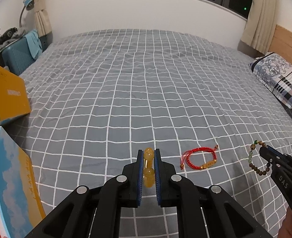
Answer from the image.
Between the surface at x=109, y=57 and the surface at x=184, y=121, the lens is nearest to the surface at x=184, y=121.
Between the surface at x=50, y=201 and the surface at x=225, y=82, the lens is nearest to the surface at x=50, y=201.
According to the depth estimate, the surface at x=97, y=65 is 51.6 cm from the camera.
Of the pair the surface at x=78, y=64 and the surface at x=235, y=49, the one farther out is the surface at x=235, y=49.
